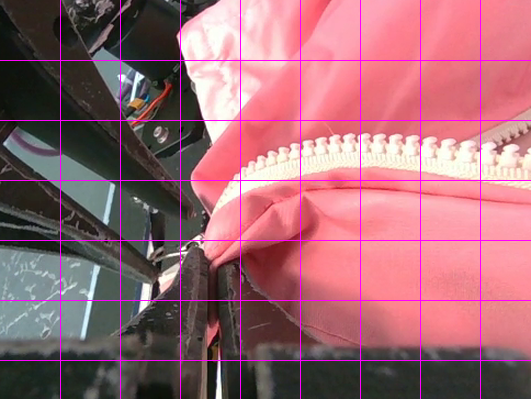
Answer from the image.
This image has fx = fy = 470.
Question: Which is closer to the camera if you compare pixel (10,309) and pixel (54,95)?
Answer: pixel (54,95)

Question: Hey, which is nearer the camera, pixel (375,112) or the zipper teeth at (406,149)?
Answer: zipper teeth at (406,149)

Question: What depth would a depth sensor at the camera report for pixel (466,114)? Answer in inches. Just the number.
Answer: 8.3

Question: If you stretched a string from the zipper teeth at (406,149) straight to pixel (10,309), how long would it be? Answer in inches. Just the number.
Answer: 18.7

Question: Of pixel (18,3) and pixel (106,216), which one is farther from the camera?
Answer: pixel (106,216)

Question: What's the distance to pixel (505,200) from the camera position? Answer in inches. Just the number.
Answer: 4.3

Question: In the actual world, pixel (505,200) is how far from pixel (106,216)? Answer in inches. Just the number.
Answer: 13.9

